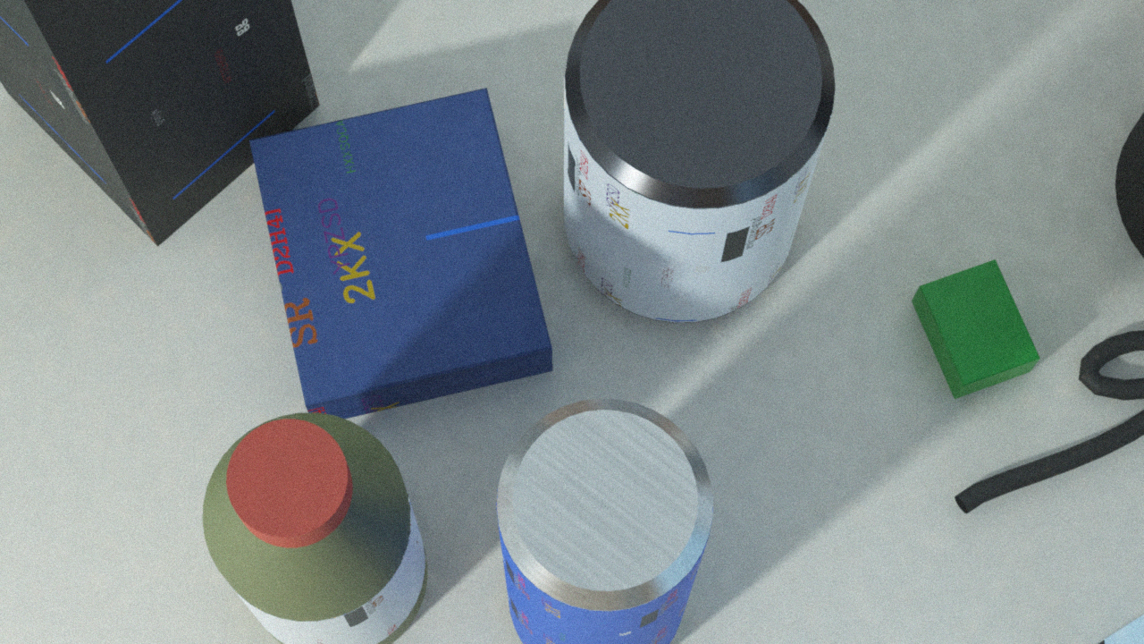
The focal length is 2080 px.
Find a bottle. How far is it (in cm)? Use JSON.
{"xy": [316, 532], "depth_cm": 51.5}
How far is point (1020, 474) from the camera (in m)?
0.639
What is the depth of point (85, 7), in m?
0.523
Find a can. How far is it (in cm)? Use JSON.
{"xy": [602, 525], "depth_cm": 50.4}
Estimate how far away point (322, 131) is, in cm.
65.2
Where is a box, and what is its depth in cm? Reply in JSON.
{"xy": [400, 256], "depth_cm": 63.9}
